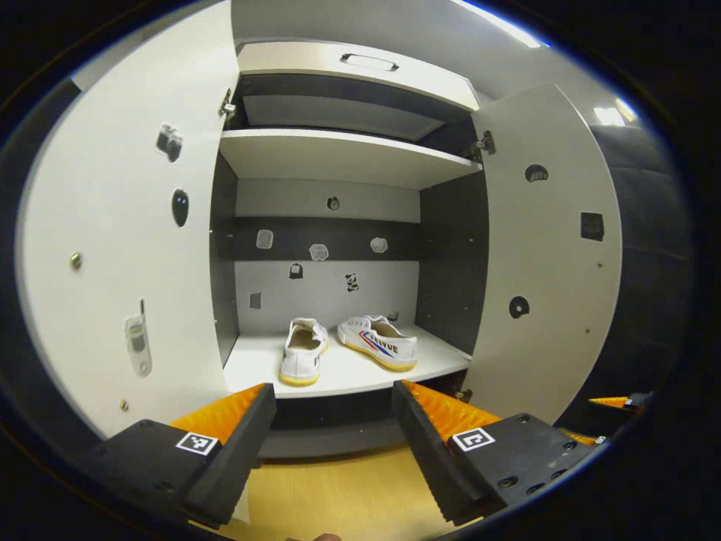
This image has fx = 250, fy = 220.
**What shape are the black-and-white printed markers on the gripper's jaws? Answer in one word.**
Square

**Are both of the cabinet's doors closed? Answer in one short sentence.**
No, both doors are open.

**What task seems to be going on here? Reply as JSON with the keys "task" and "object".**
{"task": "picking up or arranging shoes in a cabinet", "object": "white shoes"}

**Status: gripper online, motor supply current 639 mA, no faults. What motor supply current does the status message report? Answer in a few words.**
639 mA

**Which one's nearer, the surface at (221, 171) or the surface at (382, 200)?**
The surface at (221, 171).

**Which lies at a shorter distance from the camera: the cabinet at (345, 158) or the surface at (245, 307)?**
The cabinet at (345, 158).

